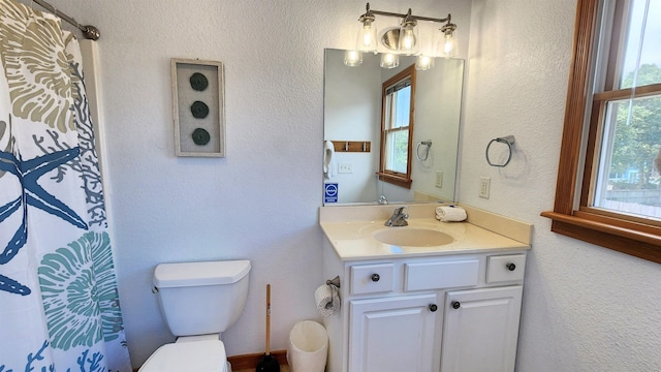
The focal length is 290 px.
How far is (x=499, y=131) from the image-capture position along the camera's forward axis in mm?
1504

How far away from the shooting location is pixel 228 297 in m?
1.46

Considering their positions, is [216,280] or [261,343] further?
[261,343]

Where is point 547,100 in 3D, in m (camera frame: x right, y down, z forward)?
(0.93, -0.36, 1.23)

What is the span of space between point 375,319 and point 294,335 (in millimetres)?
676

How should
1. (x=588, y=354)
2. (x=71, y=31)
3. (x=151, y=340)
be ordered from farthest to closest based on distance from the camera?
(x=151, y=340) → (x=71, y=31) → (x=588, y=354)

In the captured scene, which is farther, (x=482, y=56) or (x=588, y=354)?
(x=482, y=56)

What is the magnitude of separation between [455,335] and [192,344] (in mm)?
1192

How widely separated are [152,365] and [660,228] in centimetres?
185

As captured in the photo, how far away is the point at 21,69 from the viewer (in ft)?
3.31

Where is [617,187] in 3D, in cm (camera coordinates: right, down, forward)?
(102, 1, 102)

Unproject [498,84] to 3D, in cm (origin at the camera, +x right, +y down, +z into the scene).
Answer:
(88, -53, 150)

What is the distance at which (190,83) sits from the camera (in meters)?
1.46

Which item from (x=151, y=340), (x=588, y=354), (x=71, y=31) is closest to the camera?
(x=588, y=354)

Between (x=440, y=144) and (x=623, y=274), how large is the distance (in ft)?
3.39

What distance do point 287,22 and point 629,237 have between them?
5.46 ft

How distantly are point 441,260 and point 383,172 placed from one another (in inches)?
25.8

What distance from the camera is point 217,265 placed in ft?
5.01

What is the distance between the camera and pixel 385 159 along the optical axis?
1731 mm

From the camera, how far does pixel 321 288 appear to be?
1.34m

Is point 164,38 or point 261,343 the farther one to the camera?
point 261,343

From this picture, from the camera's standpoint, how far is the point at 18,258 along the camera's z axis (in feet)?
2.79

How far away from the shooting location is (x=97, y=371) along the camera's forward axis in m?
1.29
